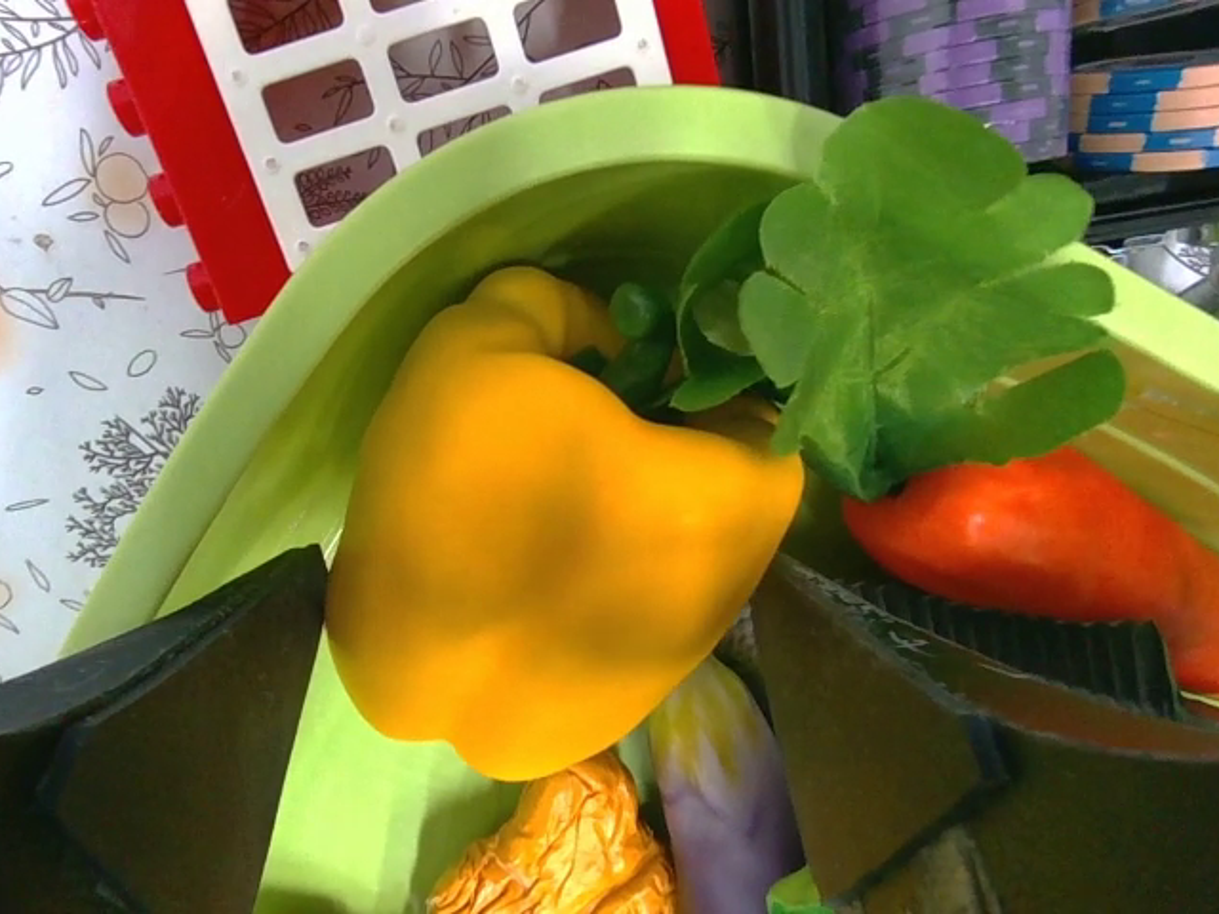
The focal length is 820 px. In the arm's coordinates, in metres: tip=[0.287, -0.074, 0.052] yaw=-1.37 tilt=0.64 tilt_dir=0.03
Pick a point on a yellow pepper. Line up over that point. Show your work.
Yellow pepper: pixel (562, 534)
Spot straight below the gripper: (534, 568)
Offset right in the picture ≈ -0.001 m
Offset up in the picture ≈ 0.017 m
Picture right, in the arm's axes = (cos(yaw), sin(yaw)) = (cos(-1.37), sin(-1.37)) = (0.199, -0.980)
Picture up, in the arm's axes = (-sin(yaw), cos(yaw)) = (0.980, 0.199)
Move = offset right × picture right + offset up × picture up = -0.001 × (0.199, -0.980) + 0.017 × (0.980, 0.199) = (0.016, 0.004) m
Target = tip + move = (0.287, -0.074) + (0.016, 0.004) = (0.303, -0.070) m
Length of the move = √(0.016² + 0.004²) = 0.016 m
Lined up before the move (within 0.02 m)? 0.016 < 0.02, so yes
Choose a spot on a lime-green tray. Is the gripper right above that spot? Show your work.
Lime-green tray: pixel (585, 189)
Spot straight below the gripper: (534, 568)
Offset right in the picture ≈ 0.003 m
Offset up in the picture ≈ 0.063 m
Picture right, in the arm's axes = (cos(yaw), sin(yaw)) = (cos(-1.37), sin(-1.37)) = (0.199, -0.980)
Picture up, in the arm's axes = (-sin(yaw), cos(yaw)) = (0.980, 0.199)
Move = offset right × picture right + offset up × picture up = 0.003 × (0.199, -0.980) + 0.063 × (0.980, 0.199) = (0.062, 0.010) m
Target = tip + move = (0.287, -0.074) + (0.062, 0.010) = (0.349, -0.064) m
Length of the move = √(0.062² + 0.010²) = 0.063 m
Lined up (within 0.02 m)? 0.063 ≥ 0.02, so no
